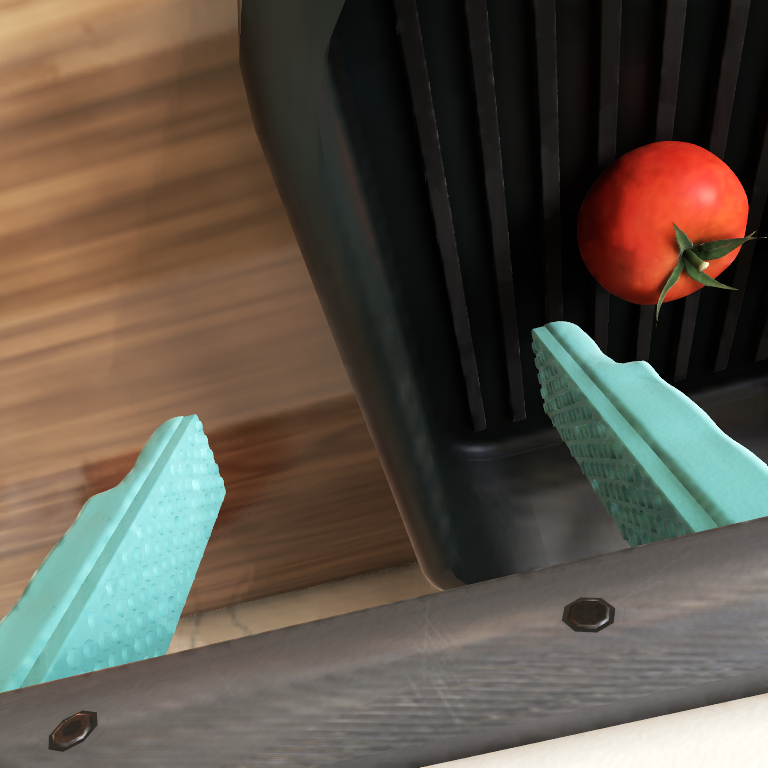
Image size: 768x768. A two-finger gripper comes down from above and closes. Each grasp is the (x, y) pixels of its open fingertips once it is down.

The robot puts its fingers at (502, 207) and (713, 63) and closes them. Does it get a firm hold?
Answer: No

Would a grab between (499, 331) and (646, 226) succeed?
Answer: No

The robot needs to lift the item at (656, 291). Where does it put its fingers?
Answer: [[564, 279], [757, 149]]

